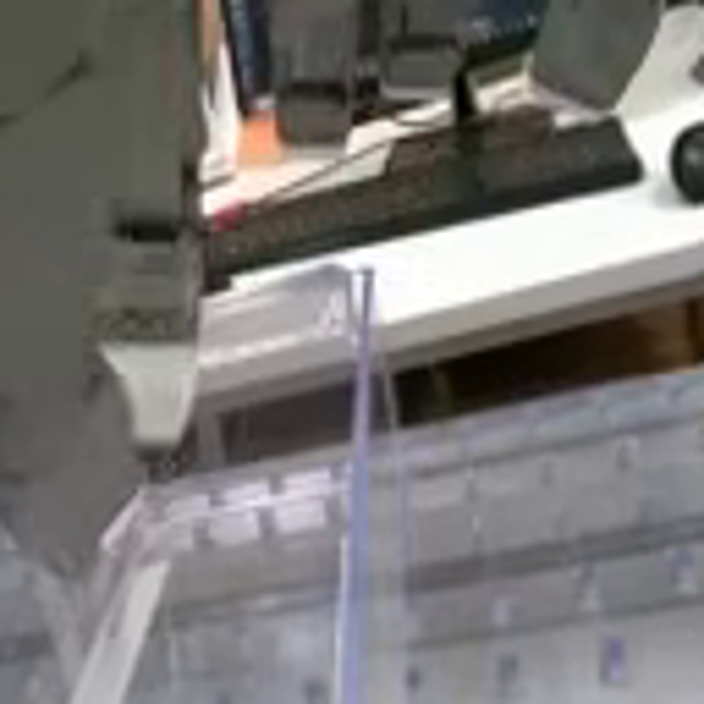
point x=481, y=321 depth from viewpoint: 0.565 m
point x=415, y=503 depth estimate: 0.261 m
camera depth of point x=475, y=459: 0.272 m
viewer distance to point x=618, y=464: 0.252 m
point x=585, y=508 depth from viewpoint: 0.239 m
shallower of point x=563, y=492 and point x=228, y=13: point x=563, y=492
